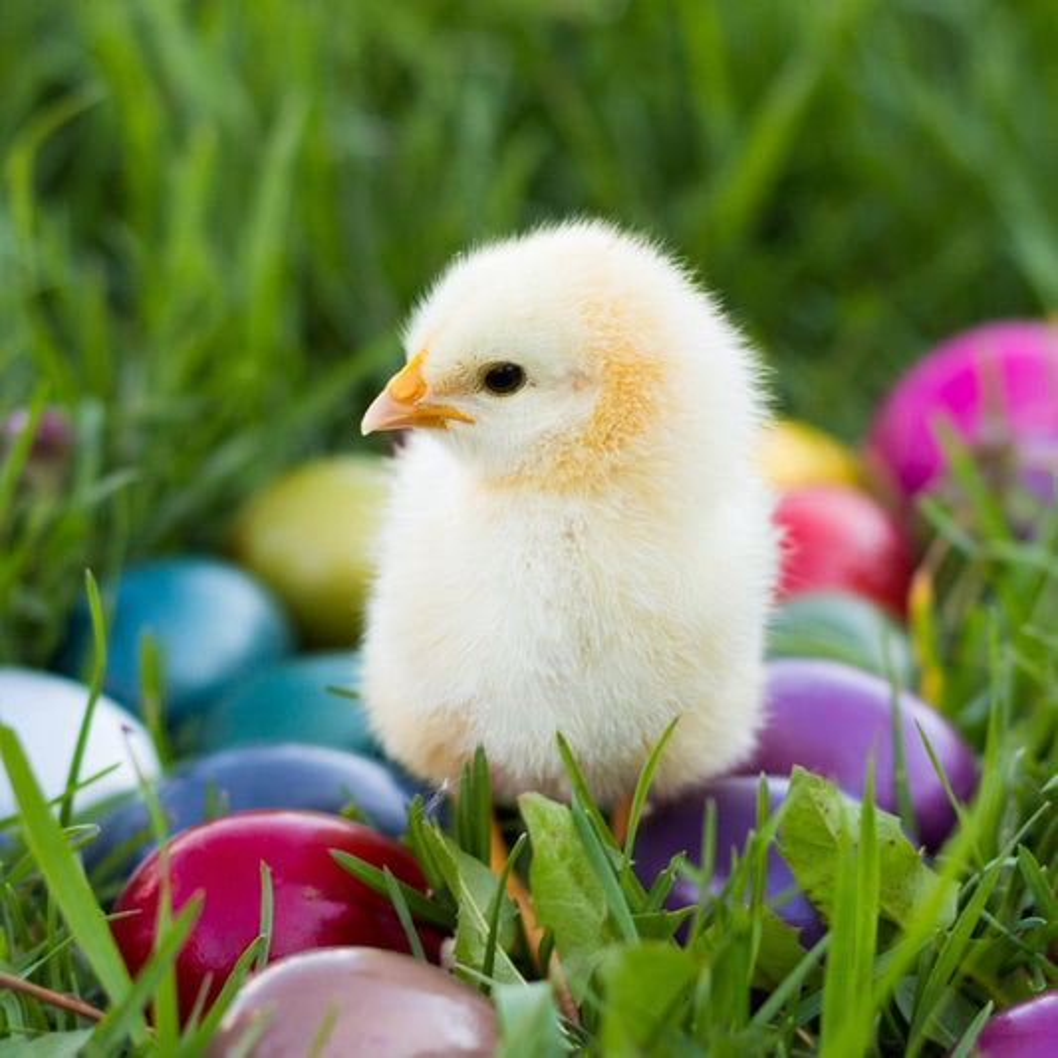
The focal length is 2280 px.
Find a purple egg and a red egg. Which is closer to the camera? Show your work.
Purple egg: at (356, 1009), depth ~ 32.4 cm
Red egg: at (239, 890), depth ~ 36.5 cm
Depths: 32.4 < 36.5
Answer: purple egg
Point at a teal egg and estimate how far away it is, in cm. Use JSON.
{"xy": [181, 632], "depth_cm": 48.0}
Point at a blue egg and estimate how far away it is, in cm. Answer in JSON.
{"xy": [255, 791], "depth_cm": 40.9}
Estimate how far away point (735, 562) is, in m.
0.37
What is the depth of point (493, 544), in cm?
36.4
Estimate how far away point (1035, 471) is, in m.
0.53
